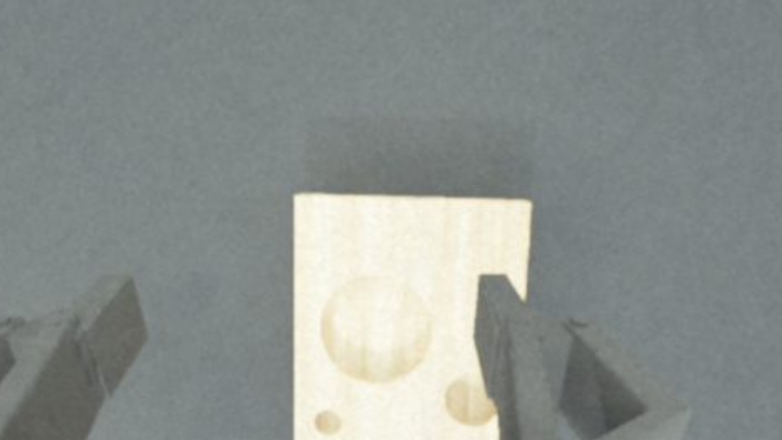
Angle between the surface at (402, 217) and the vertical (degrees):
90
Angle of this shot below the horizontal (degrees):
84
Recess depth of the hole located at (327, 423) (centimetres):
0.5
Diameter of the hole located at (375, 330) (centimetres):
4.6
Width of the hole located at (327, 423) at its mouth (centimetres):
1.2
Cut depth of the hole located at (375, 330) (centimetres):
0.7
